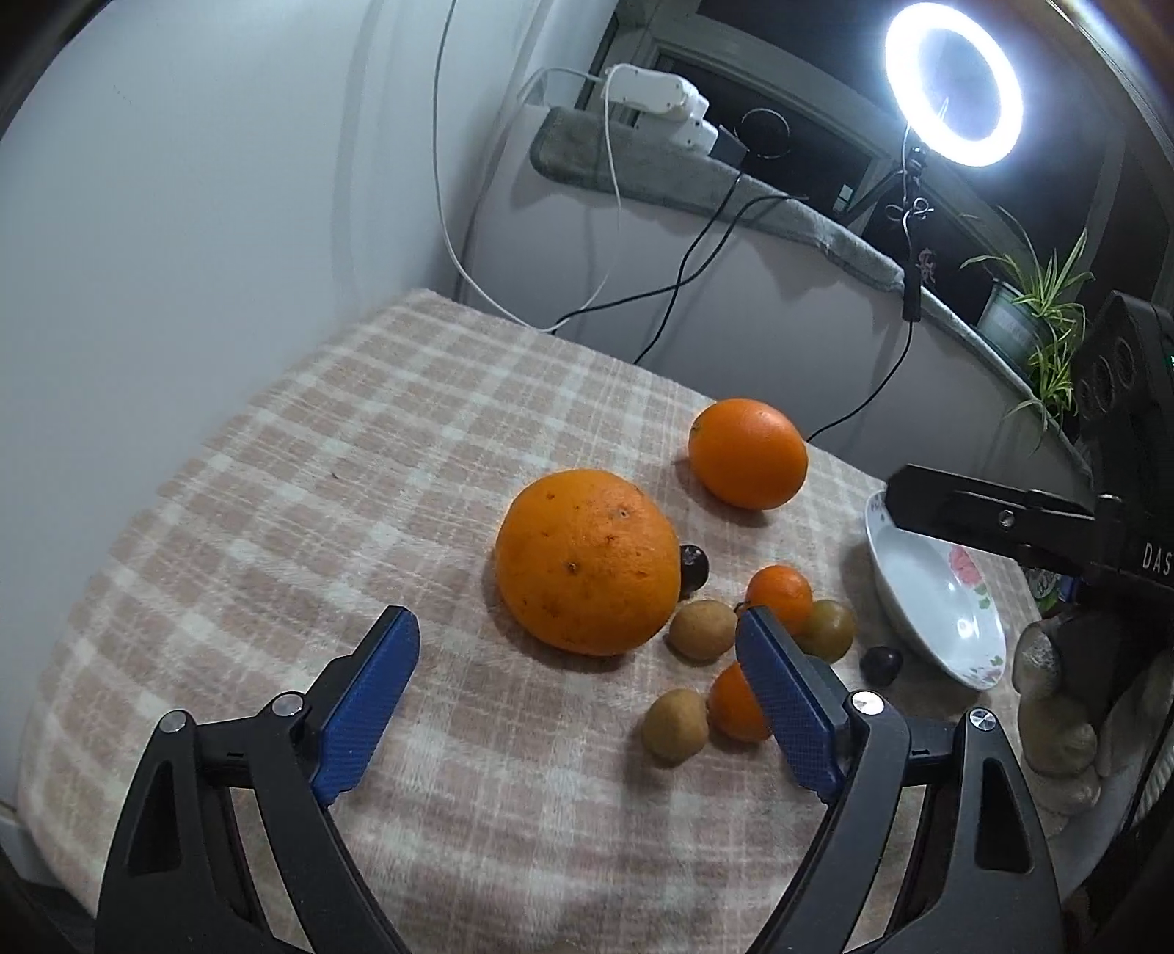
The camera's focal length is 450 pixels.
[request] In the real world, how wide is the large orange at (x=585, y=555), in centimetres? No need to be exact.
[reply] 7 centimetres
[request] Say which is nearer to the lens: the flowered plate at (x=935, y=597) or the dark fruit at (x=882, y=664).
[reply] the dark fruit
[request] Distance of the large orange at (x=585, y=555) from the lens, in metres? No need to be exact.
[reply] 0.14 metres
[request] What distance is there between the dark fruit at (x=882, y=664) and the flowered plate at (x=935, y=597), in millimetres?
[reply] 139 millimetres
